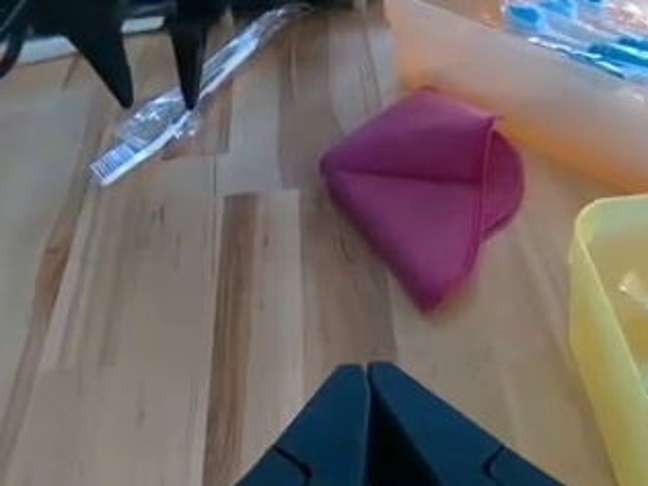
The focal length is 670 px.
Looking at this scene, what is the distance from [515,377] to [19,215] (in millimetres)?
299

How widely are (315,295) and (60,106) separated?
0.873 feet

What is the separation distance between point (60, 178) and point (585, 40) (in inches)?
13.54

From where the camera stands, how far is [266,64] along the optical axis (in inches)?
19.15

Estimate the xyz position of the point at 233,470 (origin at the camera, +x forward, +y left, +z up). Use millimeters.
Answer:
(272, 38, -95)

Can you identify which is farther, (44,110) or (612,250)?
(44,110)

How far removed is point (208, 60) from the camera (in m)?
0.495

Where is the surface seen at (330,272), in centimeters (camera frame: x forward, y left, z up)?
(34.3, -0.3, -1.6)

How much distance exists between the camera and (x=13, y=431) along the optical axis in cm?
29.5

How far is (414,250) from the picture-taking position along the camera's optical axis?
332 millimetres

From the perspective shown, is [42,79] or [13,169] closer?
[13,169]

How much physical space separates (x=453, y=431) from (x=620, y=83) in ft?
1.004

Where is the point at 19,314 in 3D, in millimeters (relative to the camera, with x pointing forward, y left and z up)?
(343, 160, -37)

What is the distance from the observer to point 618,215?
0.864 ft

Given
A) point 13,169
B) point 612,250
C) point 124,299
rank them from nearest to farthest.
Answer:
point 612,250 → point 124,299 → point 13,169

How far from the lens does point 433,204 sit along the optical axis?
35.5 cm

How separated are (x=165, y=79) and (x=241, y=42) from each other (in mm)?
63

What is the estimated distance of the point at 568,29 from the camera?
43.5cm

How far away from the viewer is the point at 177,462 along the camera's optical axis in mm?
277

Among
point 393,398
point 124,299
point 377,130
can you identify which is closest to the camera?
point 393,398

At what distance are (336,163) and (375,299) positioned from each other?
0.093 meters

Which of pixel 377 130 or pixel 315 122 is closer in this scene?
pixel 377 130

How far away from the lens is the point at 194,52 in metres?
0.381
